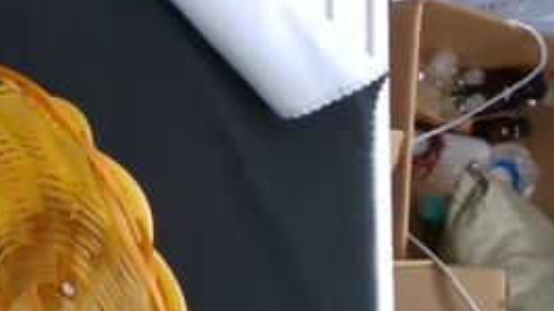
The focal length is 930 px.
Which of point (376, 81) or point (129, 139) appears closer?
point (129, 139)

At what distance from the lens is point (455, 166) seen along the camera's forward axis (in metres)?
1.890

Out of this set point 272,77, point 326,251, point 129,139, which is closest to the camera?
point 129,139

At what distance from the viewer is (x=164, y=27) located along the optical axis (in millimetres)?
602

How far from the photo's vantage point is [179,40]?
1.993 ft

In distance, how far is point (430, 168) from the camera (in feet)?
6.230

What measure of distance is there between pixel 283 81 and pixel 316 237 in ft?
0.382

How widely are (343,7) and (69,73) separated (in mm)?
231

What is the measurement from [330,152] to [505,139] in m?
1.405

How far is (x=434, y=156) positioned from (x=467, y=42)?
0.257m

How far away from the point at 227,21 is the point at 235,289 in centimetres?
17.6

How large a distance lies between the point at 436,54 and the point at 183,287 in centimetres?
129.0

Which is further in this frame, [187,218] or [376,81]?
[376,81]

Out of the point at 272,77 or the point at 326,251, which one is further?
the point at 326,251

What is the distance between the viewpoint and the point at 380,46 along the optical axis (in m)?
0.720

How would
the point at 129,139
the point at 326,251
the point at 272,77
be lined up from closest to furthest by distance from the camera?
the point at 129,139 → the point at 272,77 → the point at 326,251

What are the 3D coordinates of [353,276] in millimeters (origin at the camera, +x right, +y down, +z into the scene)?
(55, 88, 682)

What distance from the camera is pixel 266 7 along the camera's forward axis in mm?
610

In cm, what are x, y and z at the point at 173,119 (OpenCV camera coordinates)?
(-6.7, -2.3, 60.0)

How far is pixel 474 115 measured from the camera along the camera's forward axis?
2001 millimetres

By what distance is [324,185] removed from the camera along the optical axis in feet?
2.204

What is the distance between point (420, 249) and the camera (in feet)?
5.579

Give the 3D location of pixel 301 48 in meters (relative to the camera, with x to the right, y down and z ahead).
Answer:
(0.016, -0.070, 0.622)
